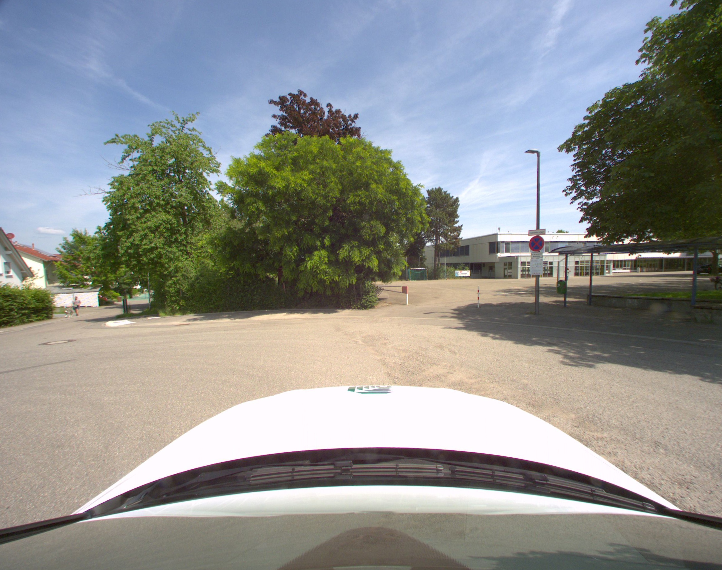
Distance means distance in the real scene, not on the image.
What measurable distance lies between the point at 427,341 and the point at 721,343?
5.85 metres

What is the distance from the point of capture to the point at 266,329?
375 inches

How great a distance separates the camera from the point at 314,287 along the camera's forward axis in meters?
14.1

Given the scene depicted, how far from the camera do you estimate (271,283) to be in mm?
15055

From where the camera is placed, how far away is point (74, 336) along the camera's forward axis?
9.93m

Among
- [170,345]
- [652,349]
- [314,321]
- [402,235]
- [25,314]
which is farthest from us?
[25,314]

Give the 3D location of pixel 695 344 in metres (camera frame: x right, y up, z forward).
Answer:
(6.96, -1.28, 5.72)

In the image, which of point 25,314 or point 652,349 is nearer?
point 652,349

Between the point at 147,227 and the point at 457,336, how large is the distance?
16.5 m

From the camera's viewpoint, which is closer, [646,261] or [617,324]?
[617,324]

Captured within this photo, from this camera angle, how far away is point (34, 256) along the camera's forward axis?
120 ft

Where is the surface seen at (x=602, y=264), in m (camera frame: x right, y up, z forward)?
(40.64, 3.20, 46.37)

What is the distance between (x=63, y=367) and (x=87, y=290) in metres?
46.4

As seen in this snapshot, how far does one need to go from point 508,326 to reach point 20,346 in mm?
15042

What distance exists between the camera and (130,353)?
6836 millimetres

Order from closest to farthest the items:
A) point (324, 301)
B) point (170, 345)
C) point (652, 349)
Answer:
1. point (652, 349)
2. point (170, 345)
3. point (324, 301)

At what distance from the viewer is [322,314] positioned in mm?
13489

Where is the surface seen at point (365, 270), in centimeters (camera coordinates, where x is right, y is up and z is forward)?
(-1, 66, 1408)

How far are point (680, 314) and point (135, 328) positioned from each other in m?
20.5

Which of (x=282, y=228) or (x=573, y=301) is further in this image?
(x=573, y=301)

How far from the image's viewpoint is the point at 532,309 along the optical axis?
11261 millimetres

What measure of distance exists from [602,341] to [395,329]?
17.2 feet

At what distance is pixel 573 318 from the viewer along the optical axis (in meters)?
9.07
